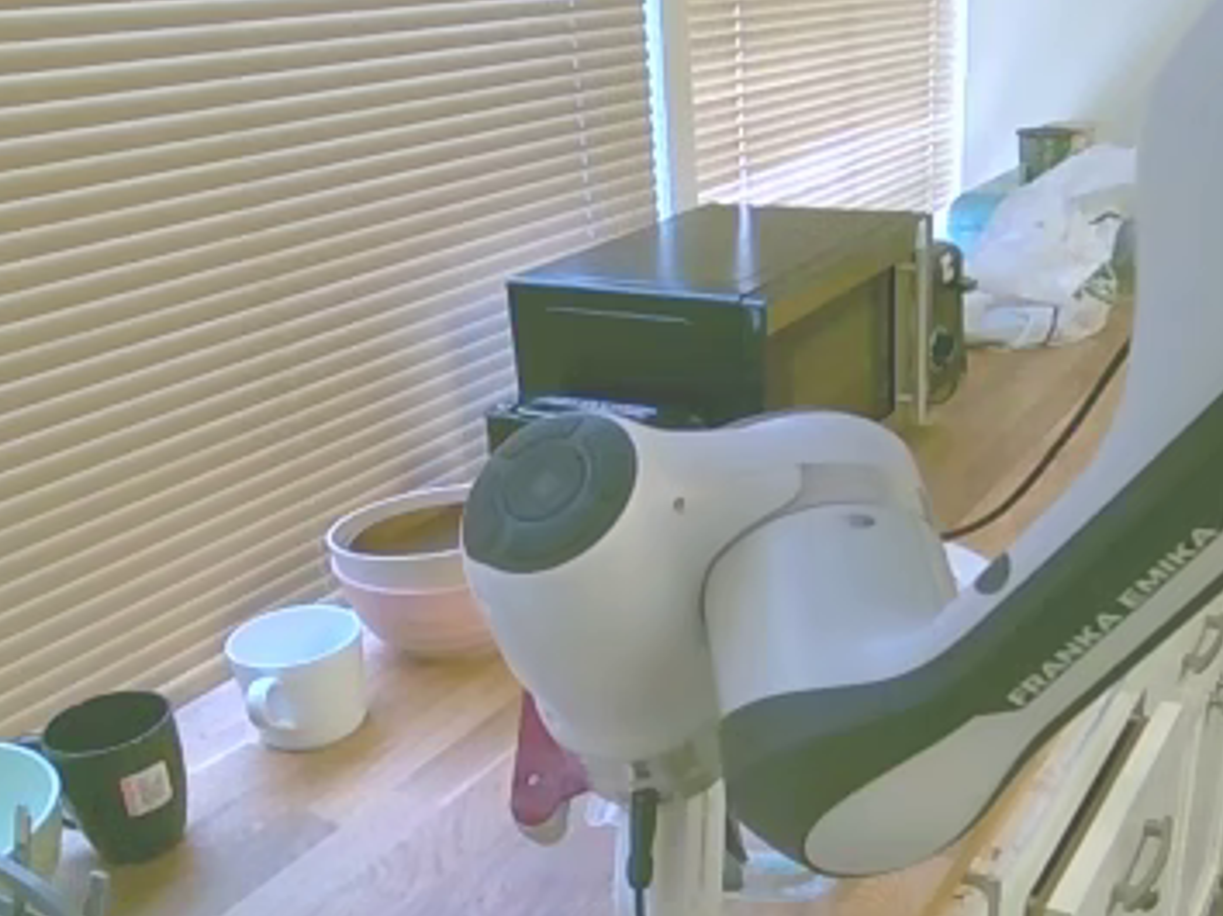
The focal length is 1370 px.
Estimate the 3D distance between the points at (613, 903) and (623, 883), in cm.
1.0
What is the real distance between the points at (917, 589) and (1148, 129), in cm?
16.3
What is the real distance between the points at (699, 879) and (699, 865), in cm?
0.7
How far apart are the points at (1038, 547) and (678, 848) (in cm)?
24.2
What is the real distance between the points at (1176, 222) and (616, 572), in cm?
20.8
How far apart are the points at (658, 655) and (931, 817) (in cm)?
12.1
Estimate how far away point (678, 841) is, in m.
0.59
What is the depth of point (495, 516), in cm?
48.7
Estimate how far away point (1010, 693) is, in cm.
42.9
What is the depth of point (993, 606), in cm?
42.2
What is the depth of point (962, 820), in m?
0.47
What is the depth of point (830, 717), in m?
0.45
